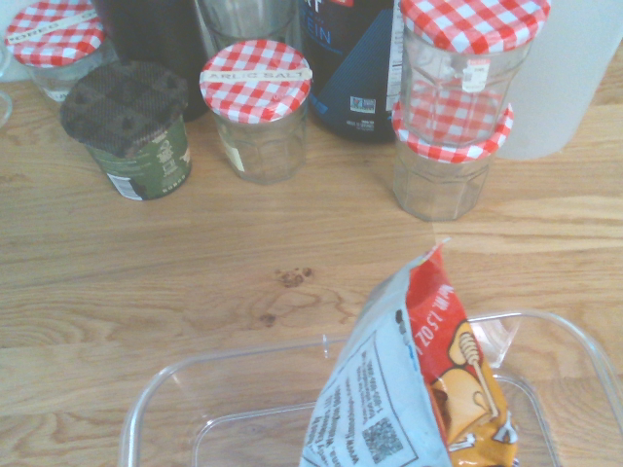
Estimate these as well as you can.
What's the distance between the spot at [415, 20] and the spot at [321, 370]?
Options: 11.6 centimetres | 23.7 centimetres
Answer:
23.7 centimetres
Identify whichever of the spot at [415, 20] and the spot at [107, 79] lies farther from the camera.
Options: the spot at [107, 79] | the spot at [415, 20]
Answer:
the spot at [107, 79]
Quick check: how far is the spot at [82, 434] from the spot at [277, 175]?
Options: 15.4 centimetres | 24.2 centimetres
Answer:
24.2 centimetres
